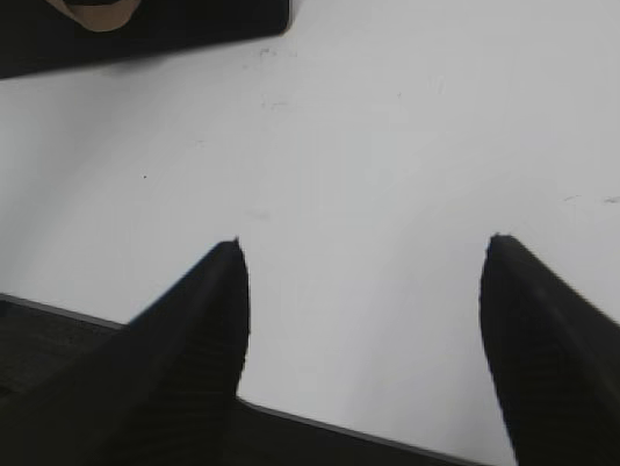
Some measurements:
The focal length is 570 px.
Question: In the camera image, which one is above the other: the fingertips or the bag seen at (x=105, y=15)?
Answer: the bag seen at (x=105, y=15)

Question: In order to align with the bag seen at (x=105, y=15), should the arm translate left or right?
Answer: left

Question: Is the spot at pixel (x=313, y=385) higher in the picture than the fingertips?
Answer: no

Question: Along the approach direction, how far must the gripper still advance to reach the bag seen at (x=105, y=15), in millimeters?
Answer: around 330 millimeters

